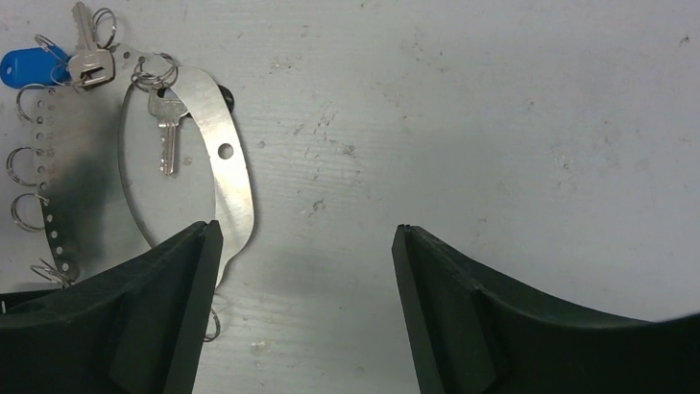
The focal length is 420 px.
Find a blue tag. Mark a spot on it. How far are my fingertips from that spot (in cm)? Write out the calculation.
Where the fingertips would meet: pixel (305, 231), depth ≈ 14.9 cm
Blue tag: pixel (30, 65), depth ≈ 24.2 cm
Ahead = object depth − fingertip depth = 24.2 − 14.9 = 9.3 cm
Right of the fingertips ≈ -16.4 cm
Down from the fingertips ≈ -8.5 cm
Total distance = √(ahead² + right² + down²) = √(9.3² + (-16.4)² + (-8.5)²) = 20.7 cm
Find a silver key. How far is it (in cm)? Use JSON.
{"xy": [91, 69], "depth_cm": 24.2}
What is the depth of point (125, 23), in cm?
24.4
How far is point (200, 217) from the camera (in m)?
0.230
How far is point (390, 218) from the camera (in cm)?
22.0
